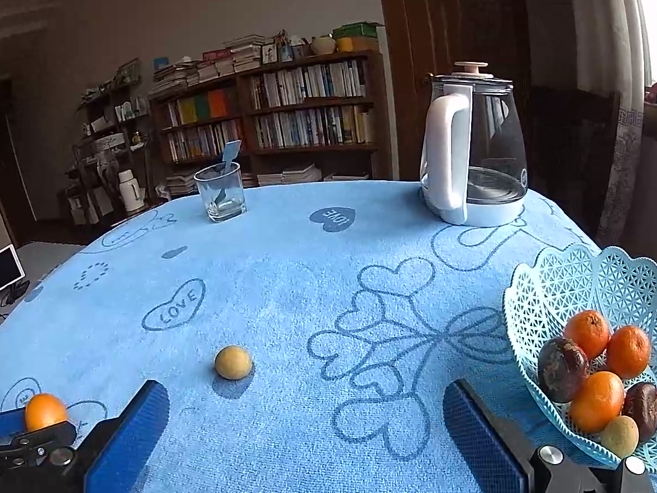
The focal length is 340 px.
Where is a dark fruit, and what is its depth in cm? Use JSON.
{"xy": [562, 371], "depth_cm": 15.0}
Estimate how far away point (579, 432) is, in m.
0.14
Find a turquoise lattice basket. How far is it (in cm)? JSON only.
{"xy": [568, 281], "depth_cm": 22.5}
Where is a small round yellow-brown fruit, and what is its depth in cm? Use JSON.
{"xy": [233, 364], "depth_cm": 23.6}
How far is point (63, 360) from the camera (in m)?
0.28
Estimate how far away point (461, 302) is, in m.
0.27
